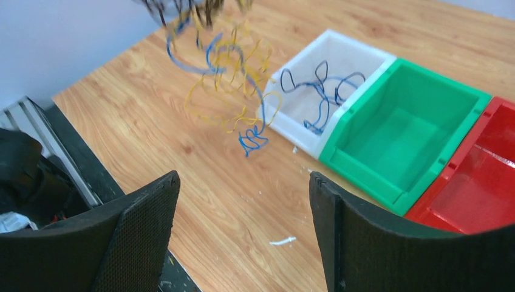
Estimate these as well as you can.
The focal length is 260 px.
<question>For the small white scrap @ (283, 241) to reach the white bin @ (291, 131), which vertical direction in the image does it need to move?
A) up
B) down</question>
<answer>A) up</answer>
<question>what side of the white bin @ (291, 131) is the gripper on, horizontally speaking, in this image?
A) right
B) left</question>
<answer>B) left</answer>
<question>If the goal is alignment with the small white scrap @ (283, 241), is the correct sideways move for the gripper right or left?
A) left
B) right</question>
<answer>B) right</answer>
